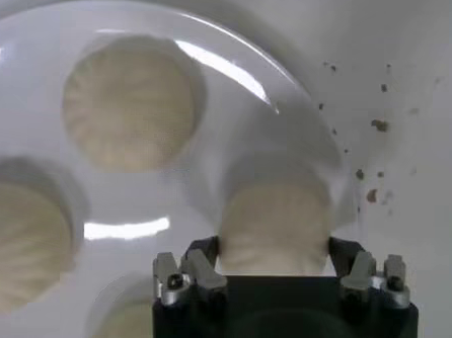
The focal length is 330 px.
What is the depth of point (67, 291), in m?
0.235
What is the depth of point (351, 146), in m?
0.261
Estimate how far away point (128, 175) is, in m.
0.235
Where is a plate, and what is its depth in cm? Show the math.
Position in the image: (234, 76)
Endpoints: (144, 3), (144, 298)
Size in the image = 298 - 3 = 295 px
Physical size: about 20.3 cm
Depth = focal length * physical size / size in the image = 330 * 20.3 / 295 = 22.7 cm
